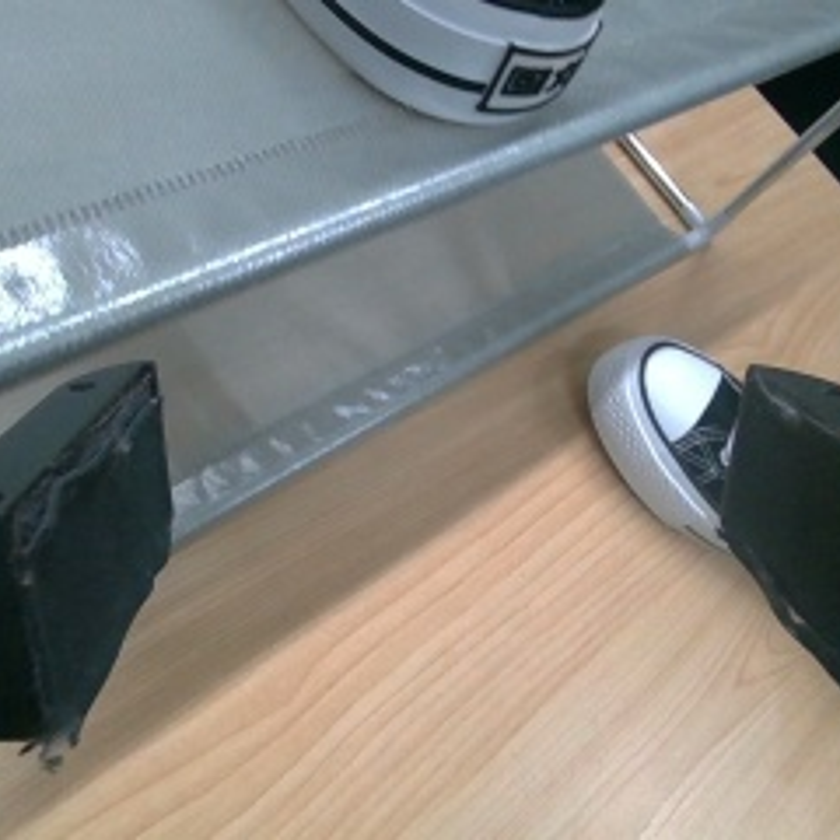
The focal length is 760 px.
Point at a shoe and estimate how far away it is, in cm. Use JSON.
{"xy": [663, 393], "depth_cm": 38.1}
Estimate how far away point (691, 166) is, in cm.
52.2
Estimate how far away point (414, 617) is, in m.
0.33
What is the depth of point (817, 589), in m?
0.09
